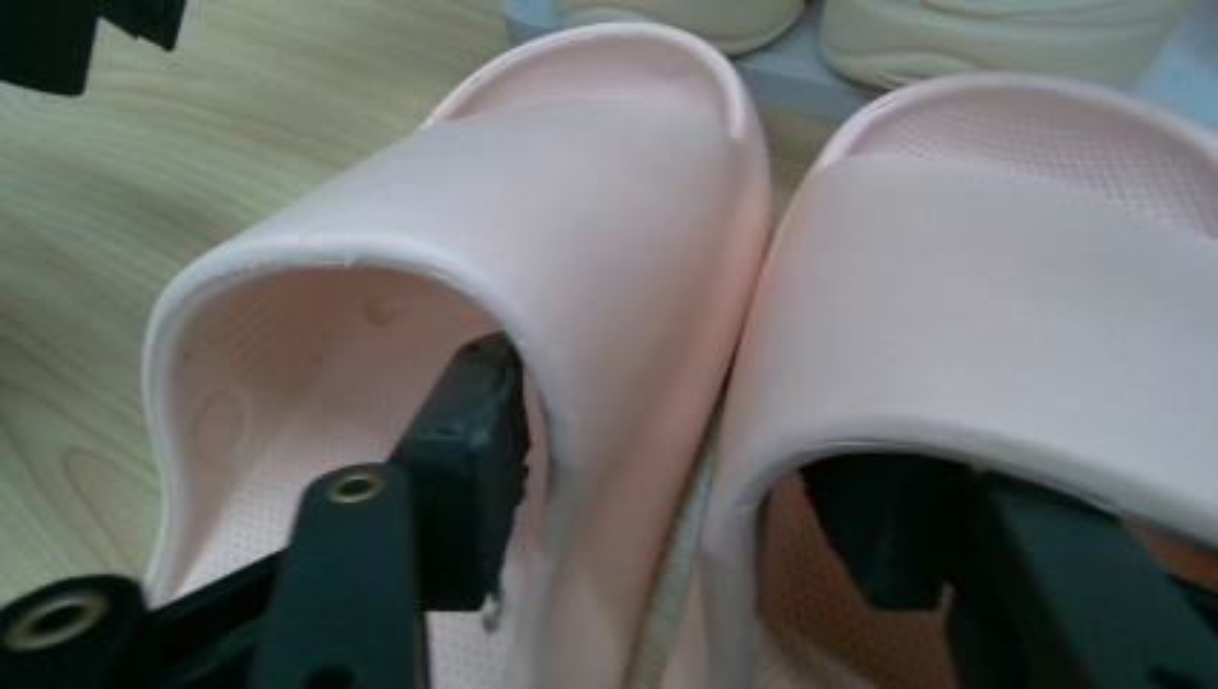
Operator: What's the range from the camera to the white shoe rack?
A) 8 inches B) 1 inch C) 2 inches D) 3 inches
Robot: A
